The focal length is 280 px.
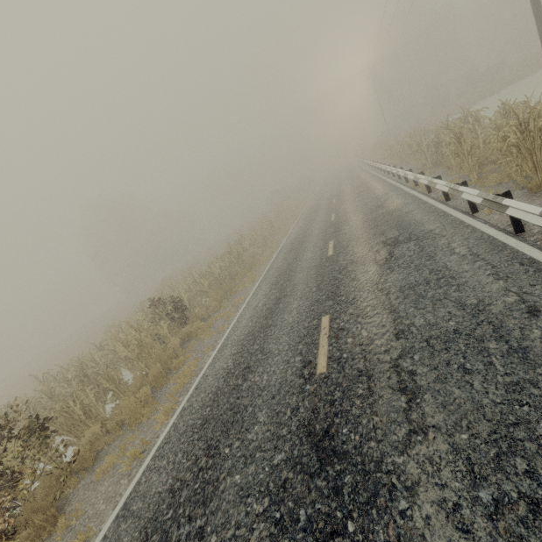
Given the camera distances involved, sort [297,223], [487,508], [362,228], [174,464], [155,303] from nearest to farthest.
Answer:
1. [487,508]
2. [174,464]
3. [362,228]
4. [155,303]
5. [297,223]

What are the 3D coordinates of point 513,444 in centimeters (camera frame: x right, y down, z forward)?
(207, 148, 239)

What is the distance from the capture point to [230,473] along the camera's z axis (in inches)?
148

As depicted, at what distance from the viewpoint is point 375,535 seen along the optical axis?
233 cm

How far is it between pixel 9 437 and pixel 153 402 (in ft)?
9.42

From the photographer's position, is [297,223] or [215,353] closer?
[215,353]

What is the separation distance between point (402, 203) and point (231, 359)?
8757 mm

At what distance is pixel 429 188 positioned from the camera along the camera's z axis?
10693 mm

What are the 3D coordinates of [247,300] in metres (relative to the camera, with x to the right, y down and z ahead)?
(-0.90, 1.14, 10.89)

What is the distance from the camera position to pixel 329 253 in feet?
32.7

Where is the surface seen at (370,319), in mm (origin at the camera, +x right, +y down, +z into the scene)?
(1805, 882, 5085)

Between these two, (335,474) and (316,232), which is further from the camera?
(316,232)

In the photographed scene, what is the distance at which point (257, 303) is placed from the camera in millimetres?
9681

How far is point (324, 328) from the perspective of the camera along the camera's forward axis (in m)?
5.65

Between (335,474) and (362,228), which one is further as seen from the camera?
(362,228)

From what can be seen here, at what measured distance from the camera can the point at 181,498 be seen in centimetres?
387

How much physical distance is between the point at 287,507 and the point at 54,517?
5.42m

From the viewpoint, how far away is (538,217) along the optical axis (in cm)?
408

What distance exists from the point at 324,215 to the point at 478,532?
16994 mm

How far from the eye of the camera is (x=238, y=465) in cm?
379

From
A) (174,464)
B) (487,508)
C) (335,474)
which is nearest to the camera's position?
(487,508)
